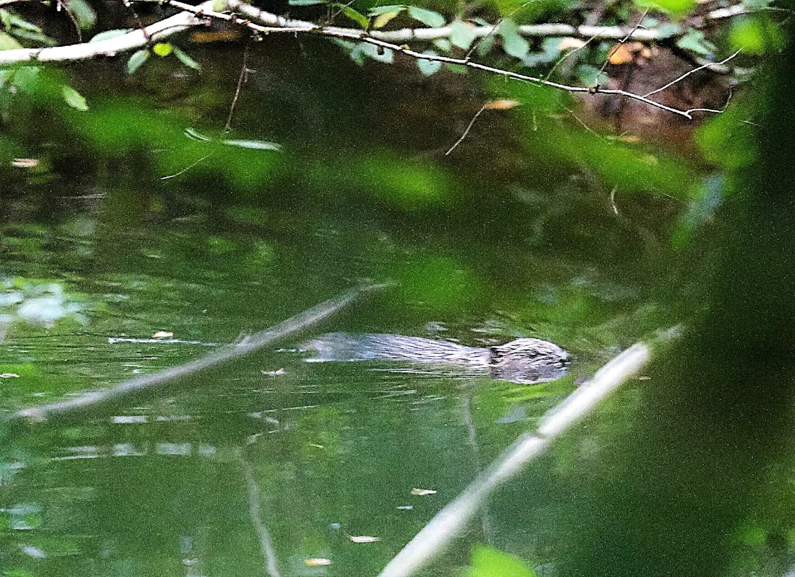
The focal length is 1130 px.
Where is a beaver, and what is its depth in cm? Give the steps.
Pixel: (427, 349)
Edges: (305, 344), (570, 361)
Span in pixels = √((570 - 305)² + (361 - 344)²) = 266 px
Real span ≈ 75.8 cm
Distance from the camera = focal length · real span / span in pixels = 1130 · 75.8 / 266 = 322.0 cm
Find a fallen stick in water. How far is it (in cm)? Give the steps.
Pixel: (190, 364)
Edges: (6, 422), (372, 288)
Span in pixels = √((372 - 6)² + (422 - 288)²) = 390 px
Real span ≈ 81.1 cm
Distance from the camera = focal length · real span / span in pixels = 1130 · 81.1 / 390 = 235.0 cm
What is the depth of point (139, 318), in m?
3.18
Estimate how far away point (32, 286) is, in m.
3.37
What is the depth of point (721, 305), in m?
0.82
